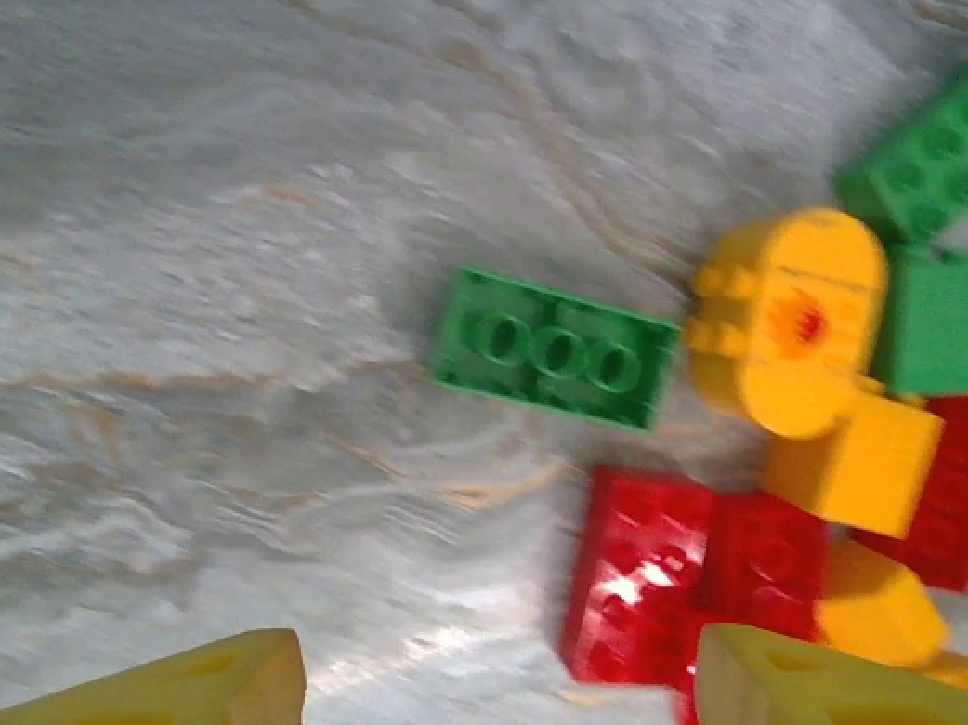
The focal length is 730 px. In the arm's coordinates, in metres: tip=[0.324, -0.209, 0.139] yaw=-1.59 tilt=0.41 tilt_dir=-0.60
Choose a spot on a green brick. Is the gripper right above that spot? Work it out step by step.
Green brick: at (554, 346)
Going straight down, the gripper lands at: (398, 469)
Offset right in the image ~ 0.040 m
Offset up in the image ~ 0.037 m
Image right, in the arm's axes = (cos(yaw), sin(yaw)) = (cos(-1.59), sin(-1.59)) = (-0.019, -1.000)
Image up, in the arm's axes = (-sin(yaw), cos(yaw)) = (1.000, -0.019)
Move = offset right * image right + offset up * image up = 0.040 * (-0.019, -1.000) + 0.037 * (1.000, -0.019) = (0.036, -0.041) m
Goal = tip + move = (0.324, -0.209) + (0.036, -0.041) = (0.360, -0.250) m
Length of the move = sqrt(0.036**2 + (-0.041)**2) = 0.055 m
Lined up (within 0.02 m)? 0.055 >= 0.02, so no
